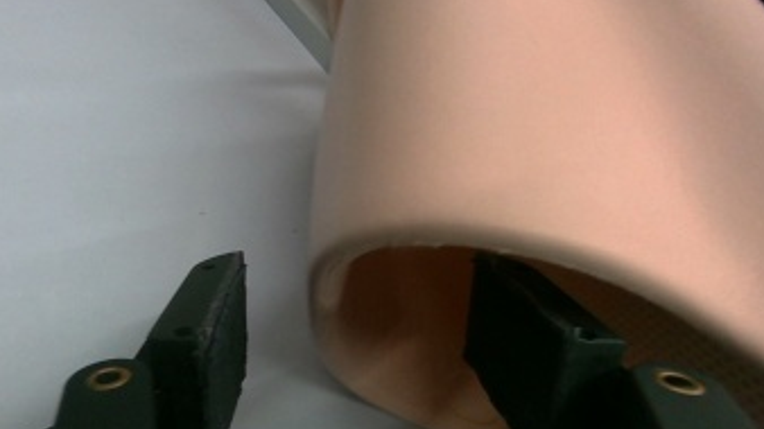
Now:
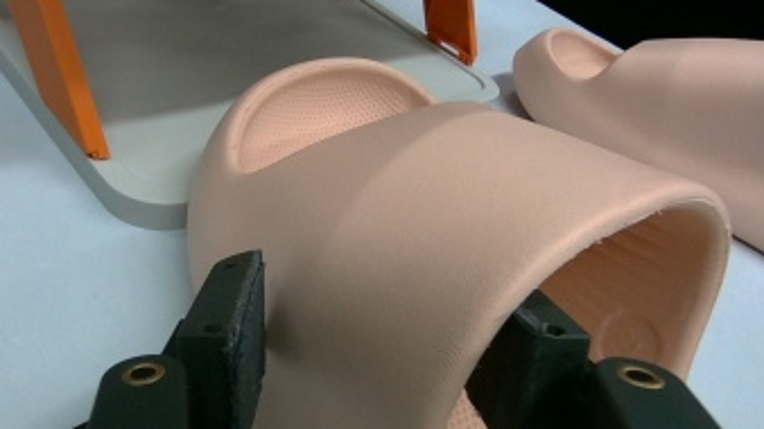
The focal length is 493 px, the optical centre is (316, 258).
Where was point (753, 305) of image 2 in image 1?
out of view
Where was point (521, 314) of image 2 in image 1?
on the gripper
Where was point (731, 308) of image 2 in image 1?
out of view
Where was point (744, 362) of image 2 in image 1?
out of view
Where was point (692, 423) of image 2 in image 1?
on the gripper
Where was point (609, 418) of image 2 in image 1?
on the gripper
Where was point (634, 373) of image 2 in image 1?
on the gripper
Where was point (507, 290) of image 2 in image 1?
moved
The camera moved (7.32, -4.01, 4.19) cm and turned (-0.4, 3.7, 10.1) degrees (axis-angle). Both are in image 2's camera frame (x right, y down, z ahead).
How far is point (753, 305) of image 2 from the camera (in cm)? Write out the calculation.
Same point in image 1: out of view, so can't triangulate
Depth ≈ 22.6 cm
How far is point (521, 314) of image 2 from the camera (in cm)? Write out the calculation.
Same point in image 1: it moves with the camera, so can't triangulate
Depth ≈ 7.1 cm
